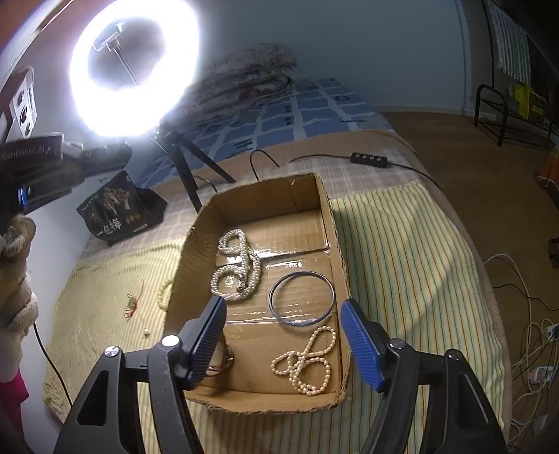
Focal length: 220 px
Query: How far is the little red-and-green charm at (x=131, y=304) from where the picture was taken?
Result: about 29.7 centimeters
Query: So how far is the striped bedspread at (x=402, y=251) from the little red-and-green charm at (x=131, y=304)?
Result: about 42.1 centimeters
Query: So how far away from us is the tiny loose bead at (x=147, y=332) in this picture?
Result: about 25.5 centimeters
